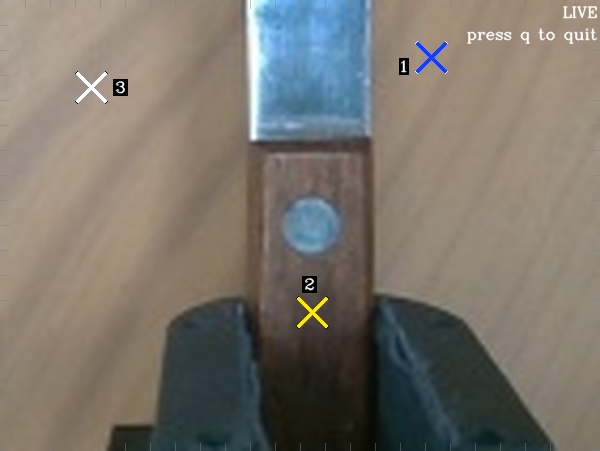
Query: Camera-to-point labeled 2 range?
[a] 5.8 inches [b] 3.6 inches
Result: b
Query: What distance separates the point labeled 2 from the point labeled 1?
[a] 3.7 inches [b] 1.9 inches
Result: b
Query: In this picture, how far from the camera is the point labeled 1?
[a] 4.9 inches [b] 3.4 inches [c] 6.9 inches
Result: a
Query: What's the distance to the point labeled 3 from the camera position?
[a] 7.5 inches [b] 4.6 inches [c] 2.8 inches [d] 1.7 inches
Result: b
